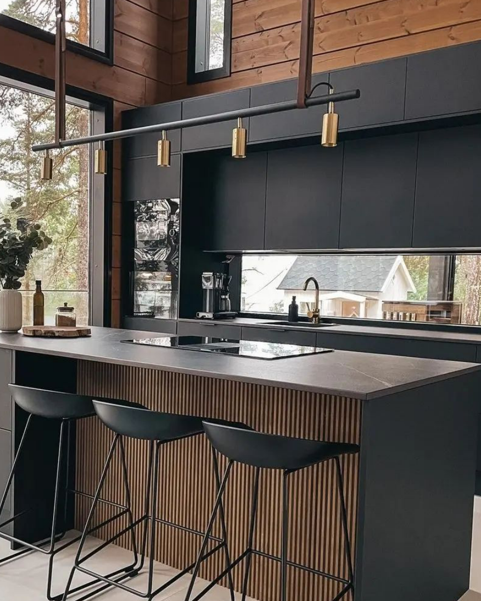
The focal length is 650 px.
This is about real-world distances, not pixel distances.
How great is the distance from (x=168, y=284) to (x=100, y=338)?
212cm

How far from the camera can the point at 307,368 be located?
2.32 m

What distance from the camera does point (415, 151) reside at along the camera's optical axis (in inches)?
172

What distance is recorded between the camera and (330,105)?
97.9 inches

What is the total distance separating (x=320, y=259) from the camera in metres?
5.12

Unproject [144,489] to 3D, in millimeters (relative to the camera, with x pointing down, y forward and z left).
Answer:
(855, 2859, 433)

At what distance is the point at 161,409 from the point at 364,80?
259 cm

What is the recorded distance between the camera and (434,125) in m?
4.14

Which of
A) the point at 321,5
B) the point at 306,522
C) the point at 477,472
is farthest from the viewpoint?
the point at 321,5

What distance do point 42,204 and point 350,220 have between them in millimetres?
2418

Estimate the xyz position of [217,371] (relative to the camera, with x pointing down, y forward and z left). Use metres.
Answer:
(0.24, 2.16, 0.08)

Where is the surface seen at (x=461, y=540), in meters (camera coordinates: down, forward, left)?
(0.96, 2.57, -0.88)

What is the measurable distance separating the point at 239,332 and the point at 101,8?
2.93 m

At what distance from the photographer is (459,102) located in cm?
386

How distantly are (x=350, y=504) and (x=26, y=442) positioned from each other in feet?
4.88

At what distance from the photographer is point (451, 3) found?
440 cm

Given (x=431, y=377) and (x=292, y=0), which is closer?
(x=431, y=377)

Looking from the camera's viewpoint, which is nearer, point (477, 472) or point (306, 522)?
point (306, 522)

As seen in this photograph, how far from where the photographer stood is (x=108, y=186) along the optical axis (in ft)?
17.8

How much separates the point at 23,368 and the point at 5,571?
0.87 m

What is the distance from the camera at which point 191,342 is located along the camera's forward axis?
9.79ft

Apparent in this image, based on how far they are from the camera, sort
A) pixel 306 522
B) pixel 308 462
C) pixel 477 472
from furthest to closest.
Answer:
pixel 477 472
pixel 306 522
pixel 308 462

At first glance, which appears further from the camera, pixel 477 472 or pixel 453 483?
pixel 477 472
